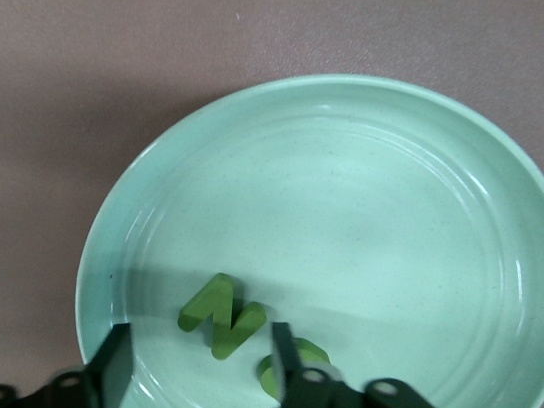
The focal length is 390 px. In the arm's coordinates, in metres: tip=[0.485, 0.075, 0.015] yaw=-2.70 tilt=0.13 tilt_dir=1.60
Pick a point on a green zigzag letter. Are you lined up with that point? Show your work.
Green zigzag letter: at (223, 315)
Going straight down, the gripper lands at: (202, 328)
Offset right in the picture: about 0.009 m
Offset up in the picture: about 0.006 m
Picture right, in the arm's axes = (cos(yaw), sin(yaw)) = (cos(-2.70), sin(-2.70)) = (-0.904, -0.427)
Picture up, in the arm's axes = (-sin(yaw), cos(yaw)) = (0.427, -0.904)
Move = offset right * picture right + offset up * picture up = 0.009 * (-0.904, -0.427) + 0.006 * (0.427, -0.904) = (-0.006, -0.009) m
Target = tip + move = (0.485, 0.075) + (-0.006, -0.009) = (0.479, 0.066) m
Distance to move = sqrt((-0.006)^2 + (-0.009)^2) = 0.011 m
Lined up (within 0.02 m)? 0.011 < 0.02, so yes
